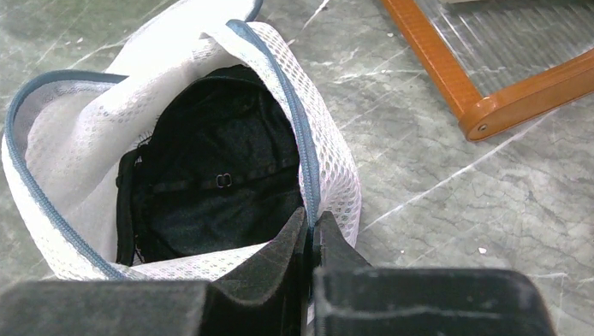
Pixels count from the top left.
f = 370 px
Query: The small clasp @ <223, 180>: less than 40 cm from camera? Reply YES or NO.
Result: YES
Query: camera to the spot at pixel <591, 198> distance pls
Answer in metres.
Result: approx. 0.210 m
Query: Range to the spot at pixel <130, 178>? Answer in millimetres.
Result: approx. 227 mm
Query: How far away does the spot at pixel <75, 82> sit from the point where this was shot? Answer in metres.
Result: approx. 0.196 m
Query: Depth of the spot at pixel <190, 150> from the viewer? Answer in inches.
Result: approx. 9.8 in
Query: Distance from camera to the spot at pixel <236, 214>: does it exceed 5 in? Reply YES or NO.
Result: YES
